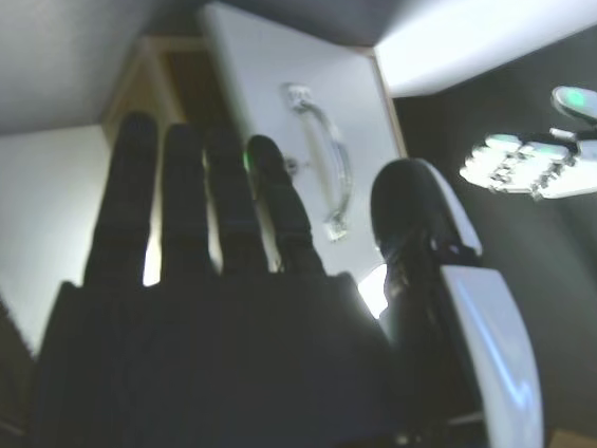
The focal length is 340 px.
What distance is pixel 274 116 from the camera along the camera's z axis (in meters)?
0.26

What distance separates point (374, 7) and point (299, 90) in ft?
0.43

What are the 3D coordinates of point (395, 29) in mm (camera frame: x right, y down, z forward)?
(114, -229, 393)

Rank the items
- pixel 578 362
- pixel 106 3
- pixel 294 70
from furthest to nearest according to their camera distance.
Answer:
1. pixel 578 362
2. pixel 294 70
3. pixel 106 3

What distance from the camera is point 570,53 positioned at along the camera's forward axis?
0.65 m

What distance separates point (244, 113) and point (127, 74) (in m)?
0.14

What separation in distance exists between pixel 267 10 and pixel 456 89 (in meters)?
0.70

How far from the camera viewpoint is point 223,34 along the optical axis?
0.23 metres

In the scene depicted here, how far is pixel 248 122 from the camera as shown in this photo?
0.23 meters

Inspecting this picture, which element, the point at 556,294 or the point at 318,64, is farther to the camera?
the point at 556,294

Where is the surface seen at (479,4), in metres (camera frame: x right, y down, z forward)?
(0.213, -0.259, 0.386)

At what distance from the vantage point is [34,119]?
0.34 metres

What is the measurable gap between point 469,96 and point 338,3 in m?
0.64

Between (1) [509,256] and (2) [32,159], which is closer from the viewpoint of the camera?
(2) [32,159]

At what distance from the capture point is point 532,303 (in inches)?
30.68

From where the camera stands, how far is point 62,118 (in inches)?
14.22

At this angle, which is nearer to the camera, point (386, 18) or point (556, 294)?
point (386, 18)

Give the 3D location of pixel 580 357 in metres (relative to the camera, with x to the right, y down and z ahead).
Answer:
(0.646, 0.305, 0.714)

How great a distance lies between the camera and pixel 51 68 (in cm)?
26.1

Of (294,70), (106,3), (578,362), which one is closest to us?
(106,3)

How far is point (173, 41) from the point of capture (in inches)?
10.77

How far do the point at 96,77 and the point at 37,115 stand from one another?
0.307 ft

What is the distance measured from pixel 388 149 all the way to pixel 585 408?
2.724ft
